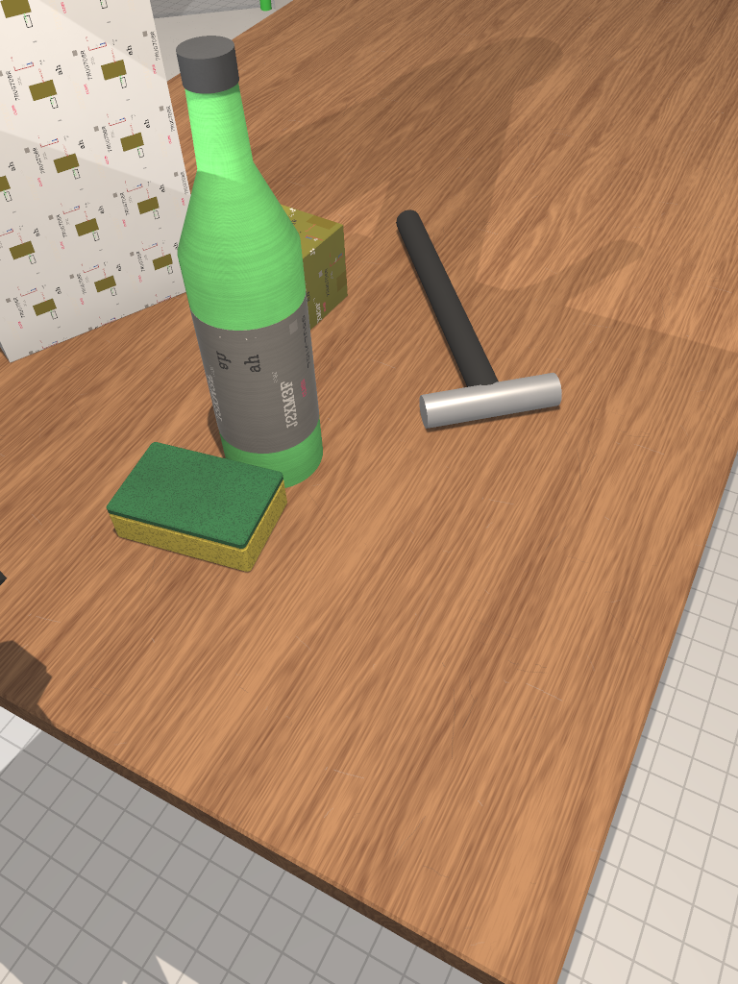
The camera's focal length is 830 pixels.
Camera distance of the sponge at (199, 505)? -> Roughly 57.4 cm.
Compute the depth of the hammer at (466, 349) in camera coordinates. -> Roughly 68.9 cm.
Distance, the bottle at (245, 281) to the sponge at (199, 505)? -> Roughly 16.6 cm.
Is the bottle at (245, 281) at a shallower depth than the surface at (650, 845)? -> Yep.
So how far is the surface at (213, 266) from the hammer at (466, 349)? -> Roughly 26.8 cm.
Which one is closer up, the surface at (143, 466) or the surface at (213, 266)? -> The surface at (213, 266).
